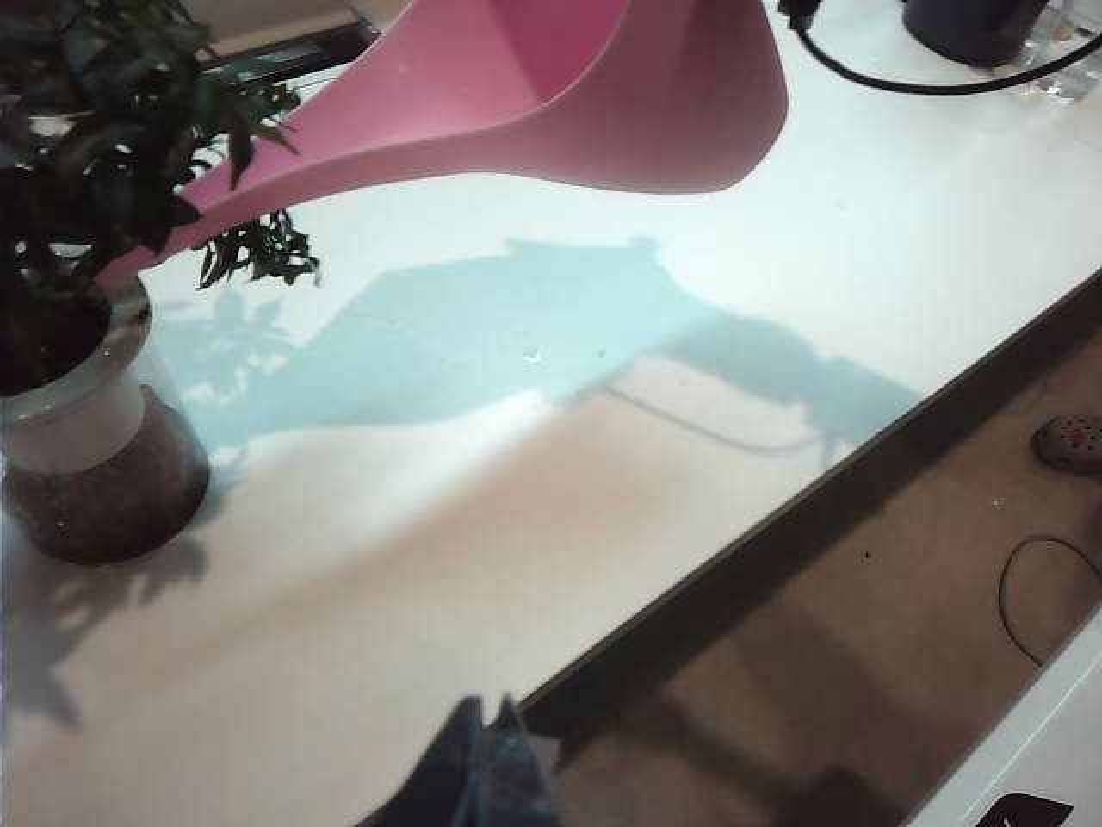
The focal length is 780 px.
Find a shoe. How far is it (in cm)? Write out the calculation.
Pixel: (1071, 443)
Opposite edges: (1065, 416), (1065, 471)
Size in the image = 471 - 416 = 55 px
Actual size: about 10.6 cm
Distance from the camera = focal length * actual size / size in the image = 780 * 10.6 / 55 = 150.3 cm
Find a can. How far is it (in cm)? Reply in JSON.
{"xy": [570, 104], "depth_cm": 32.3}
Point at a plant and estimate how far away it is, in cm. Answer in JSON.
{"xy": [86, 157], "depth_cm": 21.4}
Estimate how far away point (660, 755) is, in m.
1.090
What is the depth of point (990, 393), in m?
1.561
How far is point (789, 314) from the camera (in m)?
0.599
